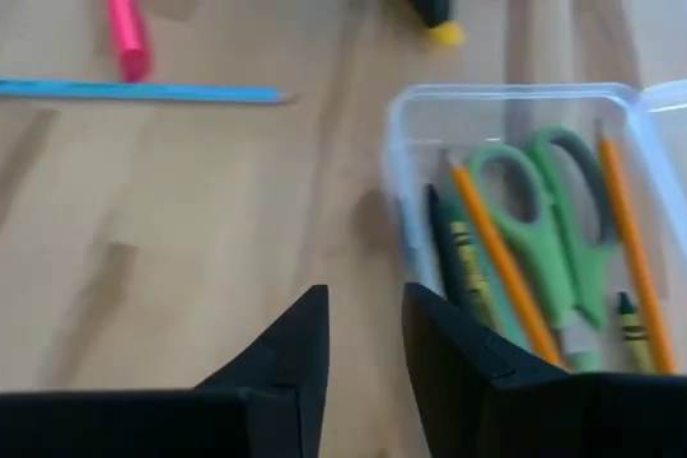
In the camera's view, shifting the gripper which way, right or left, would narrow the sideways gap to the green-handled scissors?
right
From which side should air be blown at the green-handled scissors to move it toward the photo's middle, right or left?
right
